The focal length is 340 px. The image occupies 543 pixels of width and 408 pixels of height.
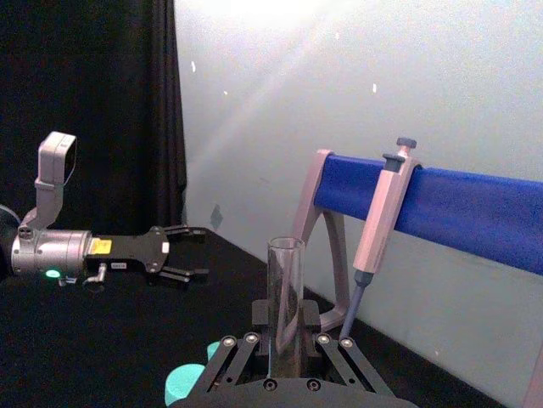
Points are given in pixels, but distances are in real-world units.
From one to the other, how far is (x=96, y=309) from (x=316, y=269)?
37.6 cm

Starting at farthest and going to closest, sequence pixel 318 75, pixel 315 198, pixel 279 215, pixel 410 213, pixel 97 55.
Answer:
1. pixel 97 55
2. pixel 279 215
3. pixel 318 75
4. pixel 315 198
5. pixel 410 213

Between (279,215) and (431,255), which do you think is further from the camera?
(279,215)

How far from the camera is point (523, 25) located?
0.333 meters

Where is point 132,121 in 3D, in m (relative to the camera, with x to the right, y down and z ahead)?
(-0.389, -0.236, 0.947)

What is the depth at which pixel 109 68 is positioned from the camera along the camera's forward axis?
0.889 meters

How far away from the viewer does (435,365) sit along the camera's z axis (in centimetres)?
44.5

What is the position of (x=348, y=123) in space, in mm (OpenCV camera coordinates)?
(123, -126, 522)

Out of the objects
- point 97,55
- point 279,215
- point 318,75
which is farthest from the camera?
point 97,55

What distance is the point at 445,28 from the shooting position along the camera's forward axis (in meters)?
0.391

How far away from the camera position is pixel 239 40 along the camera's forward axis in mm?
727

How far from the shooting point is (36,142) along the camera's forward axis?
0.826 metres

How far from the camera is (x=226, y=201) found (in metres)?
0.859

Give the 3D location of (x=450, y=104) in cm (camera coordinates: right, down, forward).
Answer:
(21.7, -12.0, 39.8)

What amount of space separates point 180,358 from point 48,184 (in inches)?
10.31

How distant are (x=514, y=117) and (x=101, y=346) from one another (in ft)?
1.860

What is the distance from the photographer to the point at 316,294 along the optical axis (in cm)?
61.5

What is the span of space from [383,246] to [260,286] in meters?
0.352

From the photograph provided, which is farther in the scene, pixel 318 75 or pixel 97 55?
pixel 97 55

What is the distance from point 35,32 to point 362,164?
0.856 m

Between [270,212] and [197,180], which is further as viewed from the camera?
[197,180]

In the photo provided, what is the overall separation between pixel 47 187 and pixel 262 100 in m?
0.456

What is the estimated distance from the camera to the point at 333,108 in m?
0.543
